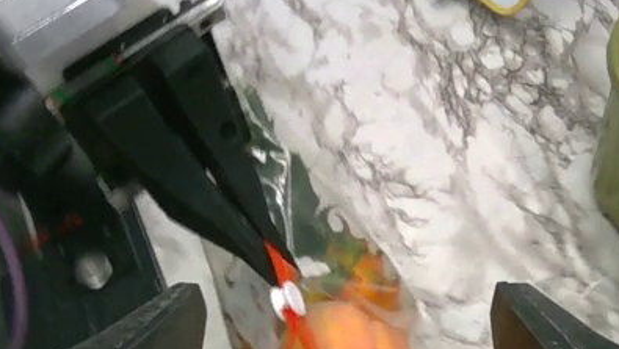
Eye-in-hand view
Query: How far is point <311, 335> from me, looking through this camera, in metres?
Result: 0.282 m
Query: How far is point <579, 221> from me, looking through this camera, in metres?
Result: 0.547 m
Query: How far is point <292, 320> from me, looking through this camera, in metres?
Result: 0.284 m
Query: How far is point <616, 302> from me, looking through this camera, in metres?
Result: 0.506 m
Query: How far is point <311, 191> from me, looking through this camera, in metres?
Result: 0.361 m
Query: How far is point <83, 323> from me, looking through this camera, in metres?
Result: 0.559 m
